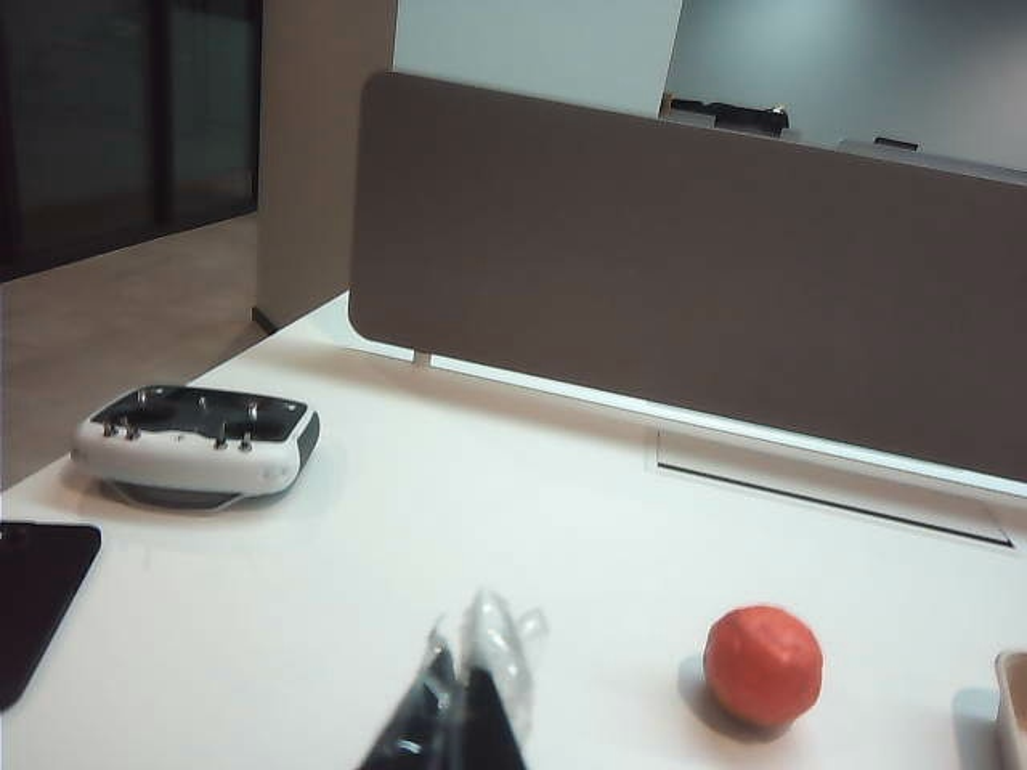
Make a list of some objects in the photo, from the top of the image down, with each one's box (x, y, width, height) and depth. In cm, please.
1. dark brown desk divider: [350, 74, 677, 407], 79.4 cm
2. black smartphone: [0, 521, 101, 190], 50.2 cm
3. red ball: [704, 605, 119, 123], 44.8 cm

